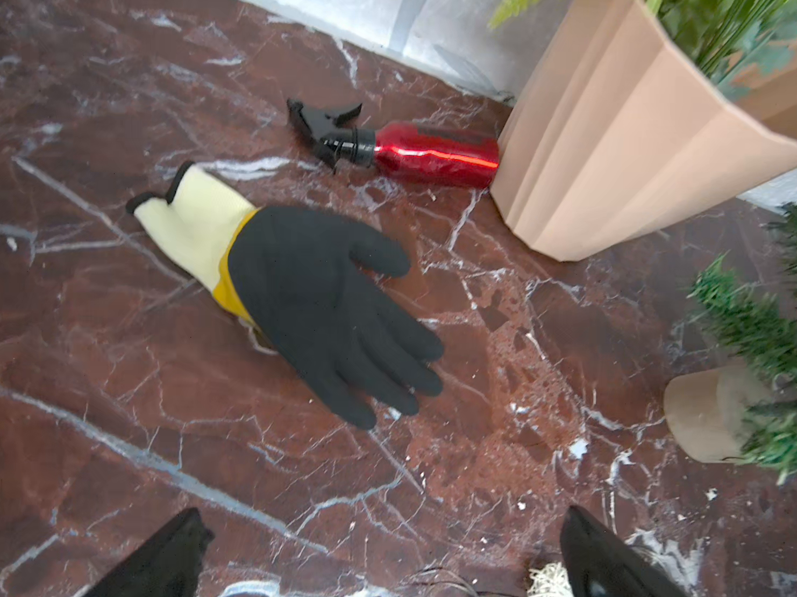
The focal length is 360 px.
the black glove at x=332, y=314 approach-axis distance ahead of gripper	16.7 centimetres.
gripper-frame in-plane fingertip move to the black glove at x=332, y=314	3.4 centimetres left, 2.3 centimetres down.
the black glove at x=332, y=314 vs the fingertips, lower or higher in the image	Higher.
